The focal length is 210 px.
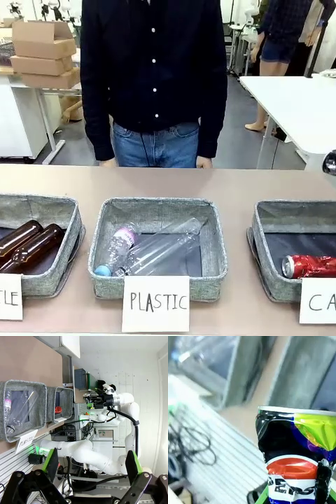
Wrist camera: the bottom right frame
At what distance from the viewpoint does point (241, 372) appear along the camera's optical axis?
0.396 metres

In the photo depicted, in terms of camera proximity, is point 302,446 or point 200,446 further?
point 200,446

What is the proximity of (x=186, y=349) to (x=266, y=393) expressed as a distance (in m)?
0.291

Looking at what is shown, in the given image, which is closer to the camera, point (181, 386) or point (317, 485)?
point (317, 485)

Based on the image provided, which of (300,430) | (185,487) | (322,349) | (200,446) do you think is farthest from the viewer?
(185,487)

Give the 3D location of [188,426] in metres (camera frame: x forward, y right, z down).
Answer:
(0.896, -0.272, 0.022)

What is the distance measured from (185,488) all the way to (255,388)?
2.513ft

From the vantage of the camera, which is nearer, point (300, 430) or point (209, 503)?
point (300, 430)

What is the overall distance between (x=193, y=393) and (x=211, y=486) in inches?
21.20

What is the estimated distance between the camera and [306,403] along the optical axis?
14.87 inches

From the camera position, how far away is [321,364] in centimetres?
33.9

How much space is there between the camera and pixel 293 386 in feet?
1.187

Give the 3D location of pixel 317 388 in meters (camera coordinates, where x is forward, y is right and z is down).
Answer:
(0.363, 0.114, -0.057)

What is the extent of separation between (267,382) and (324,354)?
0.145 meters

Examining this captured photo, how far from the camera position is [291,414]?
11.0cm

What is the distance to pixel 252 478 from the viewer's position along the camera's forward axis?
72.8 cm

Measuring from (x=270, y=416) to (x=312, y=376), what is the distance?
263 mm

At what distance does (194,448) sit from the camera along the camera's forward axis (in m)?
0.888

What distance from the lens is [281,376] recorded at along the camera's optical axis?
32.4 cm

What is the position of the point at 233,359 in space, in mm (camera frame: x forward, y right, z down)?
(361, -34, -103)

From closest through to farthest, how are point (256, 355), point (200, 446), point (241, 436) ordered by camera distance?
point (256, 355)
point (241, 436)
point (200, 446)

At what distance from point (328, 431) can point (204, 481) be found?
884 mm

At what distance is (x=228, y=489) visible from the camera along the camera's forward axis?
0.823 m
